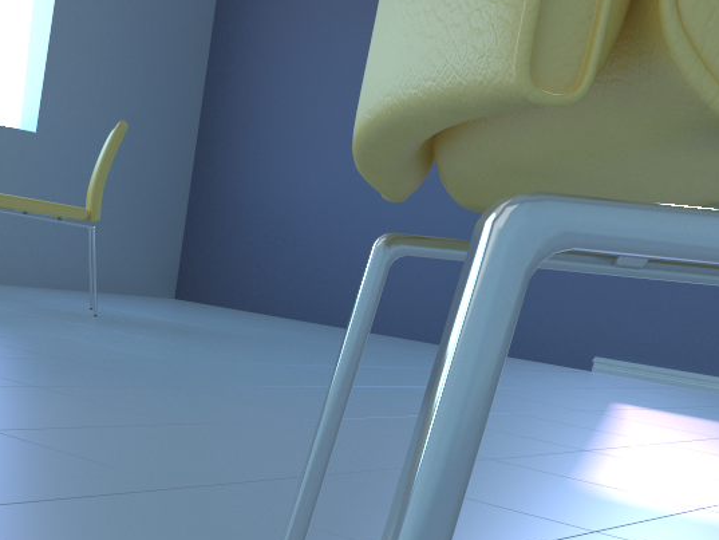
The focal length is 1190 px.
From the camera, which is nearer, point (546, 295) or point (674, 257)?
point (674, 257)

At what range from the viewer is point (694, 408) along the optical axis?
3.65 m

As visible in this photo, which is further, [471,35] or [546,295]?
[546,295]

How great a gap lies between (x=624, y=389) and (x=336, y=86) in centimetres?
241

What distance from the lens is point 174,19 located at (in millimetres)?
6182

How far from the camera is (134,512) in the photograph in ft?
4.33

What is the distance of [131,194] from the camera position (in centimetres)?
609

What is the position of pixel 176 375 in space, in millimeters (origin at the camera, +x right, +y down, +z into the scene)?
(-409, 237, 2717)

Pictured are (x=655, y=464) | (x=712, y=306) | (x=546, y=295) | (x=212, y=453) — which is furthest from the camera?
(x=546, y=295)

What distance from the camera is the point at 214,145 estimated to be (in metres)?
6.30

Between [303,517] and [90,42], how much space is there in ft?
18.2

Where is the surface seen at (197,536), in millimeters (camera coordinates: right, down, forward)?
(-165, 274, 1244)

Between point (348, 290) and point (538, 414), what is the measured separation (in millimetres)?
2841

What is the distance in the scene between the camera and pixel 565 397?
3.45 m

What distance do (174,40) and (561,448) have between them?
440 centimetres

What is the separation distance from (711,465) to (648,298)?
2.43 meters

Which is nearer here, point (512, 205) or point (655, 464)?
point (512, 205)

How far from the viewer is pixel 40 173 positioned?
18.6ft

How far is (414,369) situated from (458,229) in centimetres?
162

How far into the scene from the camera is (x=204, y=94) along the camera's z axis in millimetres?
6377

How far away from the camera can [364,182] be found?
222 inches

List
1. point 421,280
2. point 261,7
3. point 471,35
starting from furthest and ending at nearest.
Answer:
point 261,7 > point 421,280 > point 471,35

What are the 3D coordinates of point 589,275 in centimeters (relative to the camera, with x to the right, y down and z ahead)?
(95, 2, 485)
